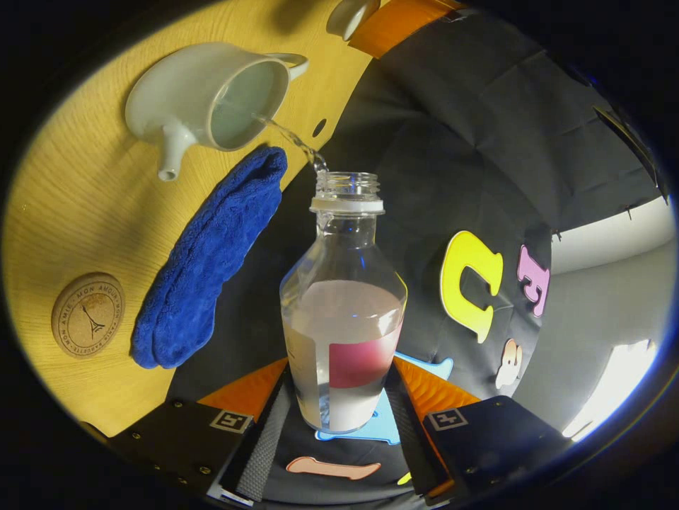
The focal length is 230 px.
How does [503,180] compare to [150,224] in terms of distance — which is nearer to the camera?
[150,224]

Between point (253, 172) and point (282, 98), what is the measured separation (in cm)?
16.3

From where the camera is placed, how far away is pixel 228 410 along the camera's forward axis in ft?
0.206

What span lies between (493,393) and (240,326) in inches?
35.32

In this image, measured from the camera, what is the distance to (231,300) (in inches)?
16.66

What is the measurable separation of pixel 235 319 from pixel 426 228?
0.550m

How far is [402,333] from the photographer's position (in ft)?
1.663

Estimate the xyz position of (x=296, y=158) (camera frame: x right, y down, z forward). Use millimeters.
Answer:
(-90, -233, 435)

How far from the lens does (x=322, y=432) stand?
11.5 centimetres

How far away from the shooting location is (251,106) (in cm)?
10.2

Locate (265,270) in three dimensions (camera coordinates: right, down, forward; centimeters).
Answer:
(-15.7, 3.6, 46.2)

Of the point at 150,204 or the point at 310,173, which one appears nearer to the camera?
the point at 150,204

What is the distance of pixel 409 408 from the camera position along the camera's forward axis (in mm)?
74

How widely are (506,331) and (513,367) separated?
8.28 inches

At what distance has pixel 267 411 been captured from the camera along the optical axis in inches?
2.77

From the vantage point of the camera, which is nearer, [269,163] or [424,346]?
[269,163]

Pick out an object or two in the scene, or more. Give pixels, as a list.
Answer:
- teapot (201,99)
- water bottle (344,312)
- lid (350,14)

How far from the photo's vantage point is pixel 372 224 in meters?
0.086
